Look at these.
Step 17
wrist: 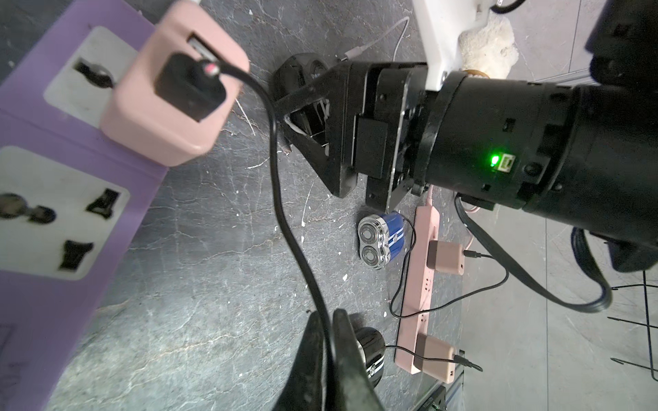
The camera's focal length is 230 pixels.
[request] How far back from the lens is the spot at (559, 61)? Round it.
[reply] 59 centimeters
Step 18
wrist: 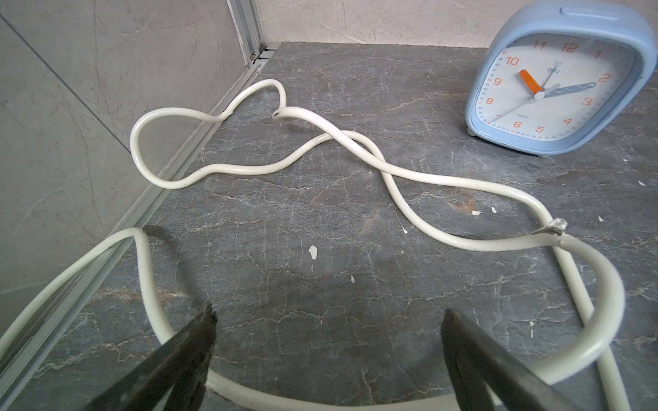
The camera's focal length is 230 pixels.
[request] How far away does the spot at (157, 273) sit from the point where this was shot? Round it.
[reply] 17 centimeters
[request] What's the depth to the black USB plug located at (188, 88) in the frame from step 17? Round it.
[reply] 5 centimeters
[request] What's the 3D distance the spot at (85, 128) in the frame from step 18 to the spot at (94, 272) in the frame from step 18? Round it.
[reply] 14 centimeters
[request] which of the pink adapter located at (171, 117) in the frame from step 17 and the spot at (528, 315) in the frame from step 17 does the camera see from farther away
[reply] the spot at (528, 315) in the frame from step 17
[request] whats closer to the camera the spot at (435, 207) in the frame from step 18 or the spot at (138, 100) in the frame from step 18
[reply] the spot at (435, 207) in the frame from step 18
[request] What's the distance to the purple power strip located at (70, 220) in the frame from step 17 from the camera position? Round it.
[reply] 8 centimeters
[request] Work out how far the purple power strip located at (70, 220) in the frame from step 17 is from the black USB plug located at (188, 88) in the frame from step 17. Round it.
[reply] 7 centimeters
